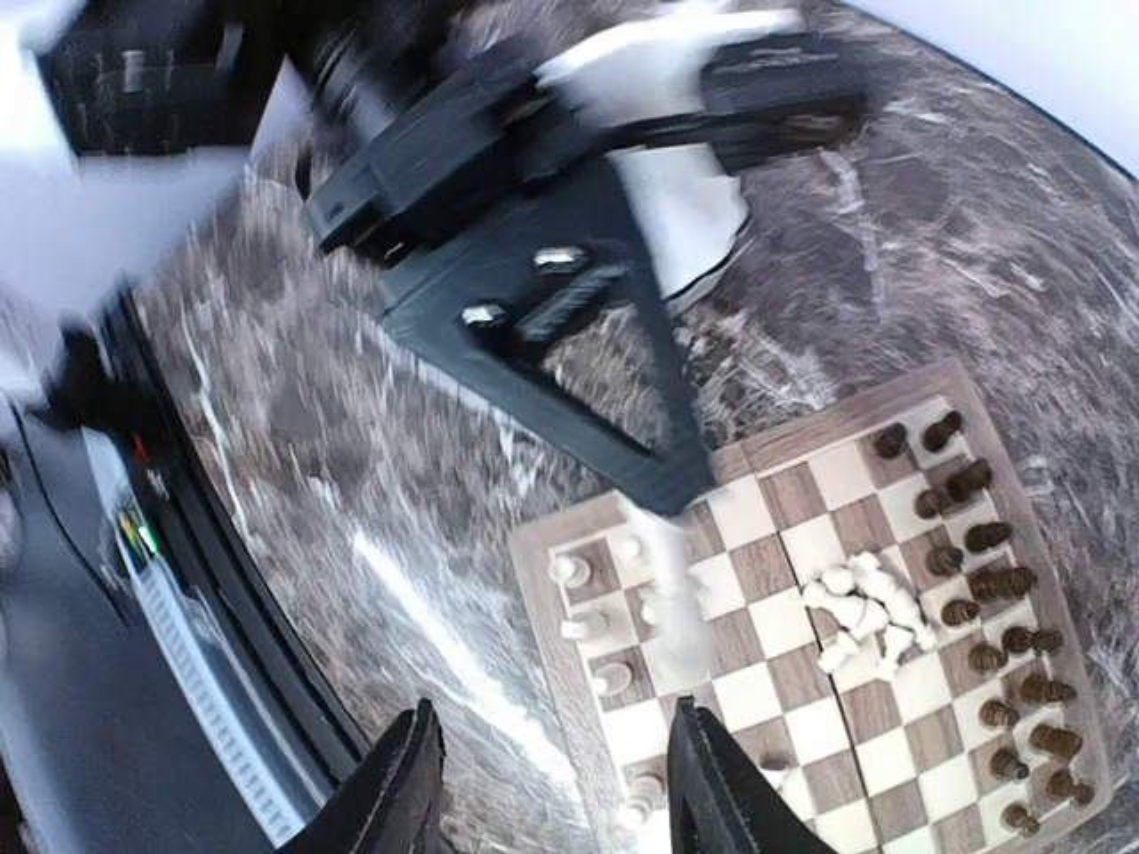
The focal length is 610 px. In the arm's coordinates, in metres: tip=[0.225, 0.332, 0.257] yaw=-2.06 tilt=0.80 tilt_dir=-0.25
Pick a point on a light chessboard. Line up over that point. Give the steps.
Light chessboard: at (887, 757)
Where the gripper would land: (665, 660)
Gap right in the picture ≈ 0.119 m
Gap up in the picture ≈ -0.060 m
Picture right, in the arm's axes = (cos(yaw), sin(yaw)) = (cos(-2.06), sin(-2.06)) = (-0.470, -0.883)
Picture up, in the arm's axes = (-sin(yaw), cos(yaw)) = (0.883, -0.470)
Move = gap right × picture right + gap up × picture up = 0.119 × (-0.470, -0.883) + (-0.060) × (0.883, -0.470) = (-0.109, -0.077) m
New position = tip + move = (0.225, 0.332) + (-0.109, -0.077) = (0.116, 0.255) m
Length of the move = √((-0.109)² + (-0.077)²) = 0.133 m
Lined up already (within 0.02 m)? 0.133 ≥ 0.02, so no
